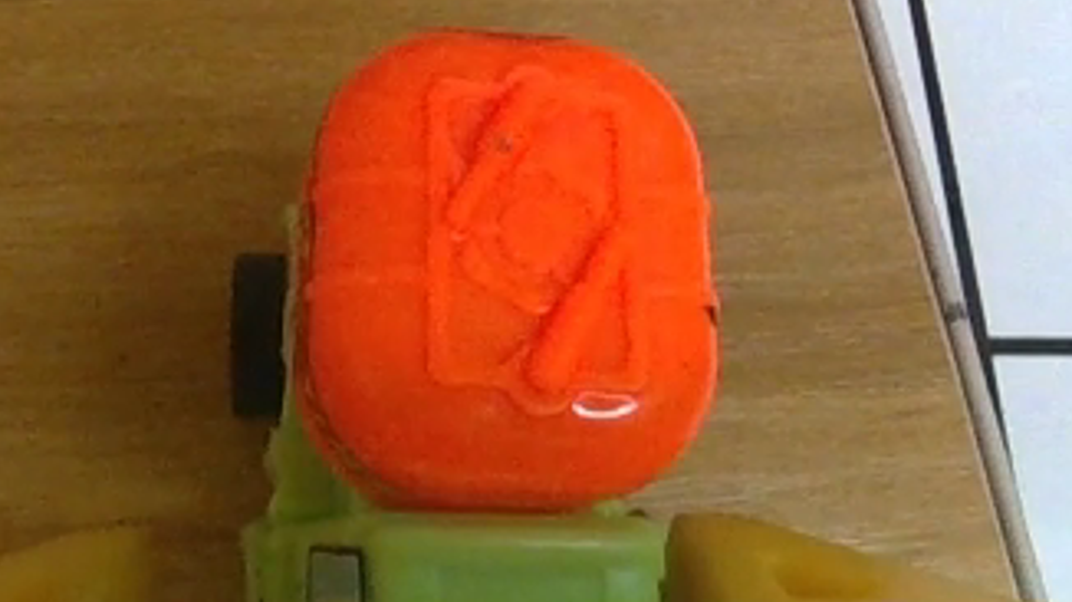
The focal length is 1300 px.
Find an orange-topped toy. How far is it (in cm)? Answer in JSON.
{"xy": [508, 310], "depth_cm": 7.4}
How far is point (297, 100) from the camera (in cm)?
11.9
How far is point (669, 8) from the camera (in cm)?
12.5
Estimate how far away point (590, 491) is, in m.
0.076
